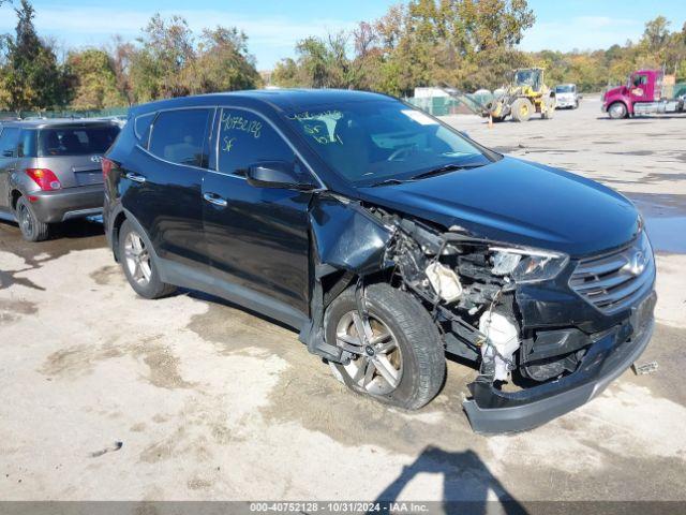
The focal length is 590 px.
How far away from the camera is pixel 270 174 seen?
374 centimetres

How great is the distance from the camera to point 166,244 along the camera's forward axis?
5.12 m

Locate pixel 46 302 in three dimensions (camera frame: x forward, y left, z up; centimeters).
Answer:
(608, 304, -46)

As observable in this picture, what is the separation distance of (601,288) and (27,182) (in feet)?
25.3

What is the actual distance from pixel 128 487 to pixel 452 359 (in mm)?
2312

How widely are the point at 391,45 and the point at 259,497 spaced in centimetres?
6916

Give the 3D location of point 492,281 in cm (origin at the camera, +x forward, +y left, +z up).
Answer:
(321, -81, -13)

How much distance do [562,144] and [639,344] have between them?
677 inches

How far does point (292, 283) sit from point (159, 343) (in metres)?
1.55

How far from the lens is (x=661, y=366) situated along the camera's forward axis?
4.04 meters

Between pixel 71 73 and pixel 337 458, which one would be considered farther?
pixel 71 73

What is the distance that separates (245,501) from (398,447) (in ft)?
2.87

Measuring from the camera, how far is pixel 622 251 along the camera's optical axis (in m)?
3.20

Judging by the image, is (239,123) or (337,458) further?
(239,123)

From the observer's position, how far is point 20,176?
827 cm

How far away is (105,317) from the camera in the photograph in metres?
5.56

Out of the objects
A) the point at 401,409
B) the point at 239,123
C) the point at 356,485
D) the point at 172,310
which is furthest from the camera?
the point at 172,310

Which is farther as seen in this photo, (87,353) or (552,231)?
(87,353)

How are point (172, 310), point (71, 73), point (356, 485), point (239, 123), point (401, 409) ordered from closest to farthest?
point (356, 485), point (401, 409), point (239, 123), point (172, 310), point (71, 73)

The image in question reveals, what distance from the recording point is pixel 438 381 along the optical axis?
338 centimetres

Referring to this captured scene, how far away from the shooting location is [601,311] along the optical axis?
9.91 feet

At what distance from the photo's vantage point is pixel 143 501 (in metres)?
3.01

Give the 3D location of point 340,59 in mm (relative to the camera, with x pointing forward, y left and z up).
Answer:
(54188, 245, 18084)
